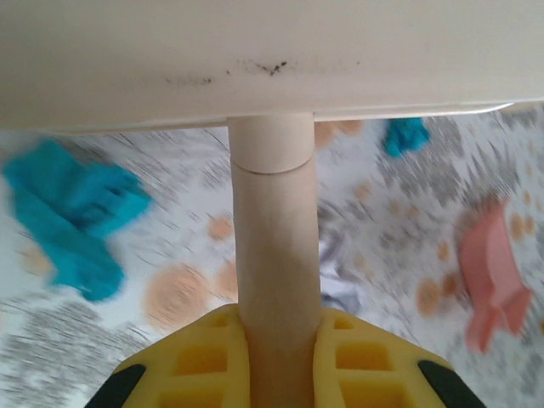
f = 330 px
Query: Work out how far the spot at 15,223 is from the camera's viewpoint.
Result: 17.0cm
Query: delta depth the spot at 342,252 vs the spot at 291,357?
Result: 20.8cm
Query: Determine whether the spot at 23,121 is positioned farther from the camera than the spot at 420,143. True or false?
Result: False
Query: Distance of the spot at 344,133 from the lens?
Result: 29.4cm
